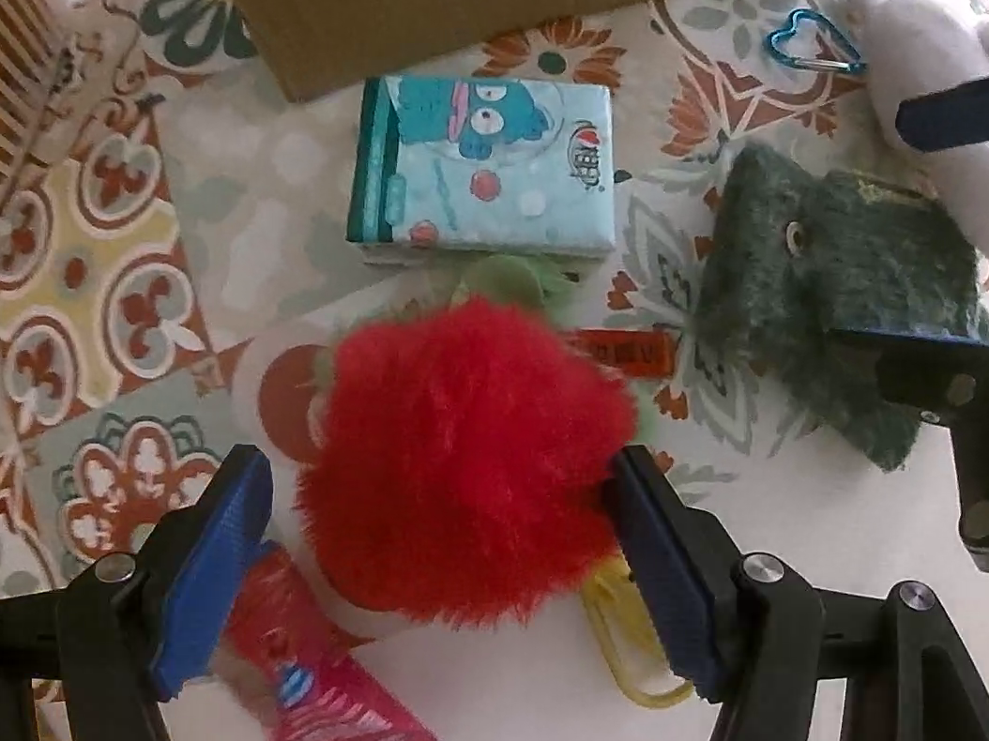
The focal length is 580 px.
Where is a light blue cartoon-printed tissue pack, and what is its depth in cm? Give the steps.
Pixel: (487, 174)
Edge pixels: (357, 167), (613, 167)
Apparent span = 613 - 357 = 256 px
Actual span ≈ 6.9 cm
Depth = focal length × actual span / apparent span = 580 × 6.9 / 256 = 15.6 cm
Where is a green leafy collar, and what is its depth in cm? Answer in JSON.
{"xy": [528, 282], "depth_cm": 14.6}
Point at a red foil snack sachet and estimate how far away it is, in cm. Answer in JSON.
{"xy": [332, 709], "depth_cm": 12.0}
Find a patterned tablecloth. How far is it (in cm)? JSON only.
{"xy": [88, 249], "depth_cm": 18.0}
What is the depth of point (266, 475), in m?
0.113
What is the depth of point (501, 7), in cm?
16.7
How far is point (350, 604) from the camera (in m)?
0.153
